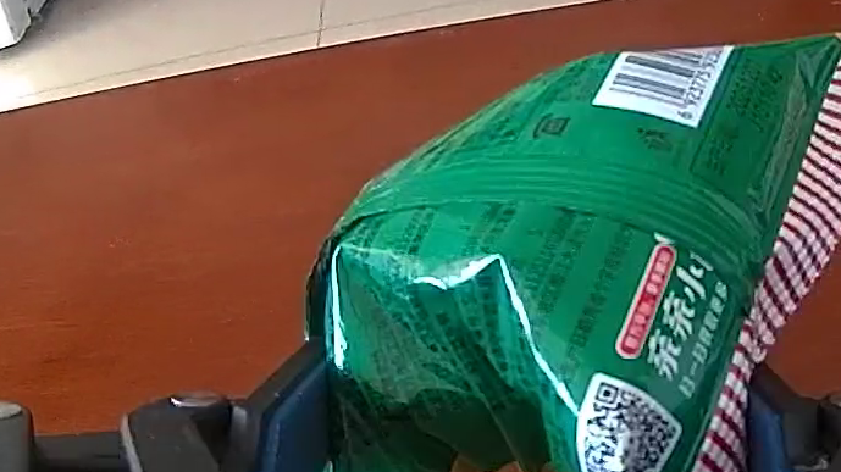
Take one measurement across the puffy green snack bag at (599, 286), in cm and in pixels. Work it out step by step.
Actual size ≈ 6.5 cm
Edges: (329, 239), (787, 319)
Apparent size = √((787 - 329)² + (319 - 239)²) = 465 px
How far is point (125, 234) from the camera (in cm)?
35.1
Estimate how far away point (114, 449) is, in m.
0.091
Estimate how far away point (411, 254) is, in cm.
12.0
